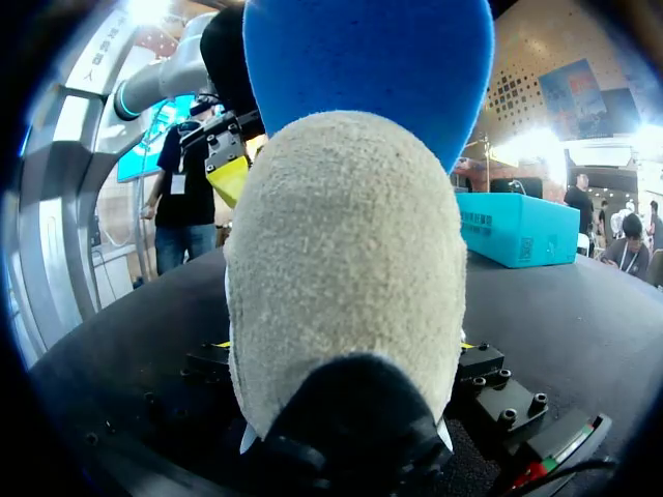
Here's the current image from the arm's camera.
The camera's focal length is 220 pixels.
What distance is the spot at (205, 288) from the camera at?
Options: 11.8 centimetres | 54.2 centimetres | 25.2 centimetres | 116.2 centimetres
-> 25.2 centimetres
Depth estimate for the spot at (478, 227), please.
Options: 89.0 centimetres | 43.8 centimetres
-> 43.8 centimetres
Taking the spot at (204, 339) as the reference, how far behind it is the spot at (509, 138) in depth?
Options: 184.9 centimetres | 387.9 centimetres
-> 387.9 centimetres
Let me know the depth of the spot at (501, 202).
Options: 34.6 centimetres | 10.5 centimetres | 19.1 centimetres | 62.6 centimetres
-> 34.6 centimetres
Estimate how far from the lens the spot at (491, 273) is.
Options: 15.4 centimetres | 3.9 centimetres | 7.7 centimetres | 30.9 centimetres
-> 30.9 centimetres
